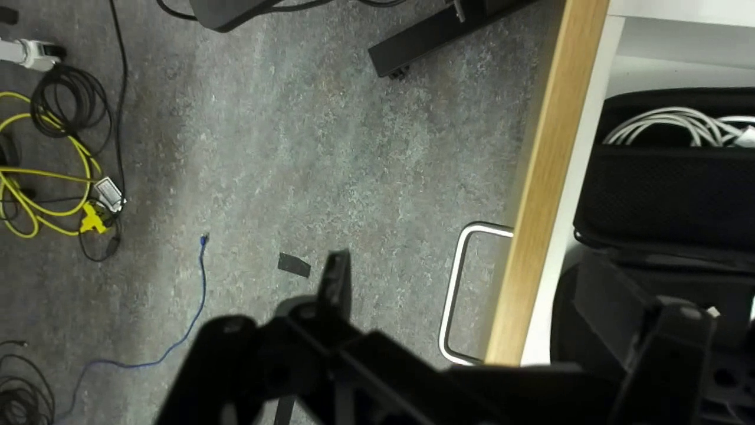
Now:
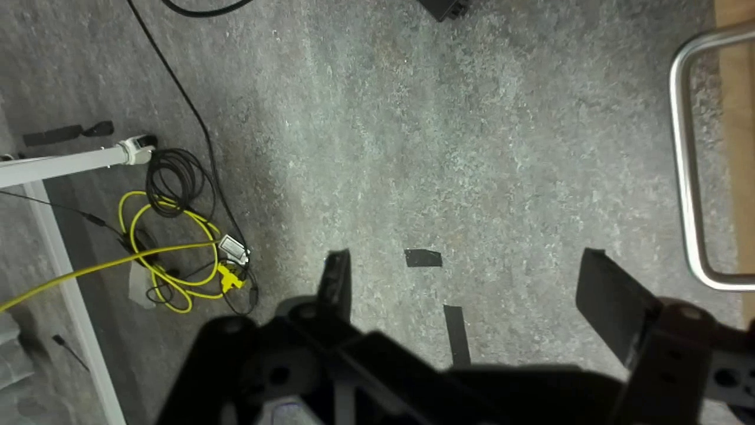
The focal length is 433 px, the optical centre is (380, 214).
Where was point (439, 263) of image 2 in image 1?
[306, 274]
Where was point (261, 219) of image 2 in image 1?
[151, 175]
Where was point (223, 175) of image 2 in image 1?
[128, 118]
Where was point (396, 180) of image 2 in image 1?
[295, 190]
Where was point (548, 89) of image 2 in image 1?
[442, 166]
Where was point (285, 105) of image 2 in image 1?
[218, 81]
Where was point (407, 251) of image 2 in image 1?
[282, 254]
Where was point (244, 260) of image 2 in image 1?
[117, 207]
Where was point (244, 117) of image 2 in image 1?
[172, 74]
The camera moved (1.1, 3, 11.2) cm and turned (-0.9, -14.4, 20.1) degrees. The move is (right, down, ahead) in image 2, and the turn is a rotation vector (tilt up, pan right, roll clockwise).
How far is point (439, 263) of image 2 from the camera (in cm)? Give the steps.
In image 1: (306, 274)
Lens distortion: small
With the camera's turn undone = (306, 274) rotated by (0.9, 14.4, -20.1) degrees = (437, 270)
Shift in y = 270 − 263 = 7 px, too small to triangulate
Depth ≈ 112.0 cm
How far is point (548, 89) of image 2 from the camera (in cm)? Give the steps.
In image 1: (442, 166)
Lens distortion: small
With the camera's turn undone = (442, 166) rotated by (0.9, 14.4, -20.1) degrees = (534, 116)
Shift in y = 116 − 89 = 27 px
Pixels from centre = 116 − 214 = -98 px
Depth = (focal length × move down − pixels from centre × move ahead) ÷ shift = (433 × 3 − (-98) × 11.2) ÷ 27 = (1299 − (-1097.6)) ÷ 27 = 2396.6 ÷ 27 = 88.8 cm
